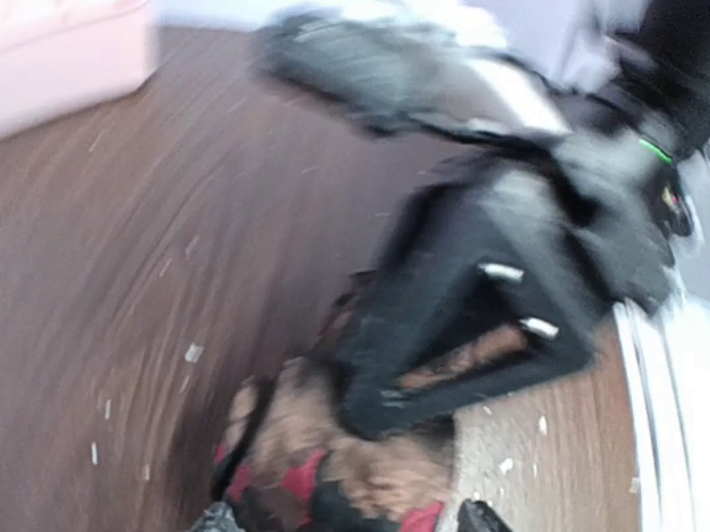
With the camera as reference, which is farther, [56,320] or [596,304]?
[56,320]

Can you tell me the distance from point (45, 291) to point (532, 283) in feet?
0.777

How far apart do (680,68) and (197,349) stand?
0.229 meters

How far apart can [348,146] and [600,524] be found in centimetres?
29.5

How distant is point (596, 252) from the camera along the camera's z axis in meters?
0.107

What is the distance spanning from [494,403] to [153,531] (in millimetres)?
170

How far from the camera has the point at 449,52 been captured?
12.1 centimetres

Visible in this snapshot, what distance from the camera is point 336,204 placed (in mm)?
283

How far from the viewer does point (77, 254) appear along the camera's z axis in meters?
0.225

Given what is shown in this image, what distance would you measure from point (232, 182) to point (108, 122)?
134 mm

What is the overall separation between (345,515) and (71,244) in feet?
0.715

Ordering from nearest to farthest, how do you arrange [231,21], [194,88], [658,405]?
[658,405], [194,88], [231,21]

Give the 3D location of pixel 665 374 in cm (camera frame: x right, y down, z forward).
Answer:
(20.6, 6.8, 24.0)

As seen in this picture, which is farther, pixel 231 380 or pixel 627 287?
pixel 231 380

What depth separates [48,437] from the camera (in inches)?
6.25

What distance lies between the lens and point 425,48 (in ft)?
0.397

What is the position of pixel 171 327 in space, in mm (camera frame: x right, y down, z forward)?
(-91, 30, 208)

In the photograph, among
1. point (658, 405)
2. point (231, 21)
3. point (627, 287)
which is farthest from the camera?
point (231, 21)

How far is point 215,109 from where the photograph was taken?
13.18 inches

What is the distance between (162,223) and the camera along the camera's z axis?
0.249 metres

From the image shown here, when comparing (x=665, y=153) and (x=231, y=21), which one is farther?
(x=231, y=21)

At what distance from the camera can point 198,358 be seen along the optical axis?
200mm

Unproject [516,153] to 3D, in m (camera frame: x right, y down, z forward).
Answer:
(0.046, -0.033, 0.119)
